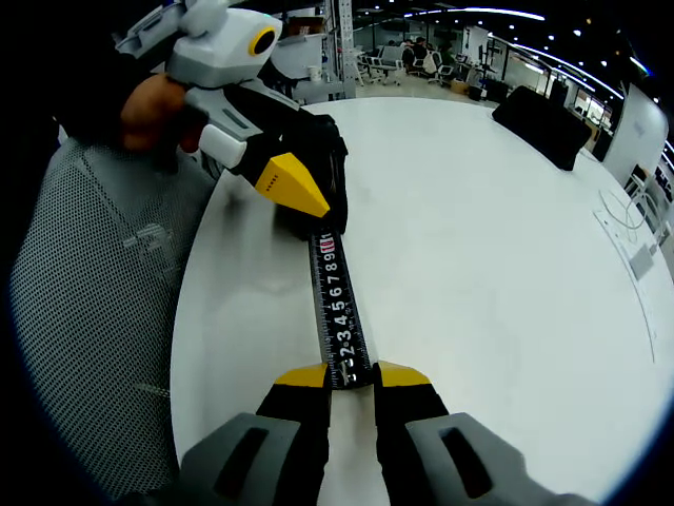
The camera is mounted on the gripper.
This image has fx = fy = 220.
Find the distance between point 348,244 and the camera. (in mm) 178mm.
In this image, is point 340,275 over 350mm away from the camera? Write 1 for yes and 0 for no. 0
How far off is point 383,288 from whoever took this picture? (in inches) 6.1in.
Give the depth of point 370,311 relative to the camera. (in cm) 14.5cm.
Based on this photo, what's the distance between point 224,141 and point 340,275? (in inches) 4.6in.
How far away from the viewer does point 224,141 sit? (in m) 0.112m.
